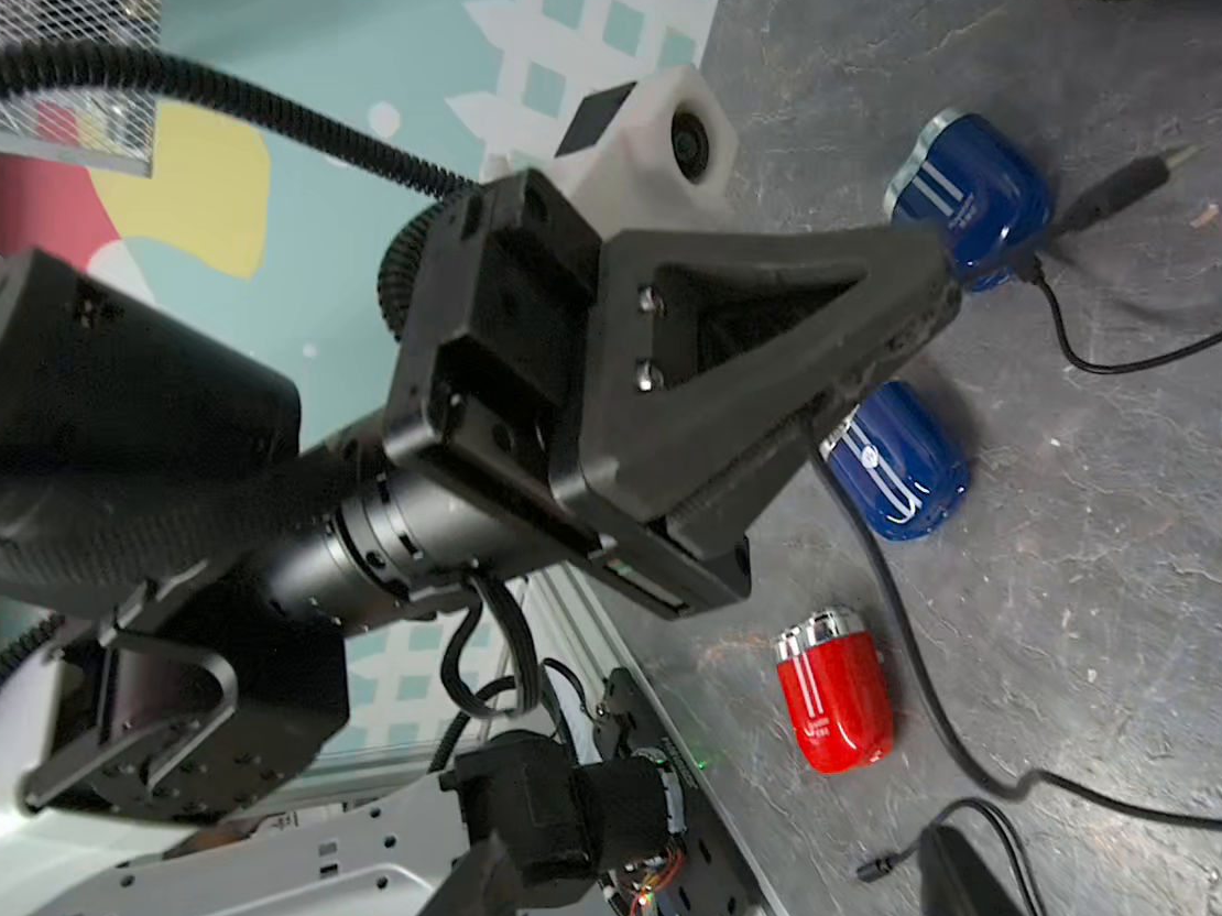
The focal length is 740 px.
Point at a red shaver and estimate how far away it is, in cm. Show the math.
Pixel: (835, 696)
Endpoints: (786, 704), (885, 677)
Size in pixels = sqrt((885 - 786)^2 + (704 - 677)^2) = 103 px
Actual size ≈ 5.0 cm
Distance from the camera = focal length * actual size / size in pixels = 740 * 5.0 / 103 = 35.9 cm
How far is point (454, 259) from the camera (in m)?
0.158
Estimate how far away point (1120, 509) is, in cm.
28.1
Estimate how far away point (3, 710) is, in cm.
23.3
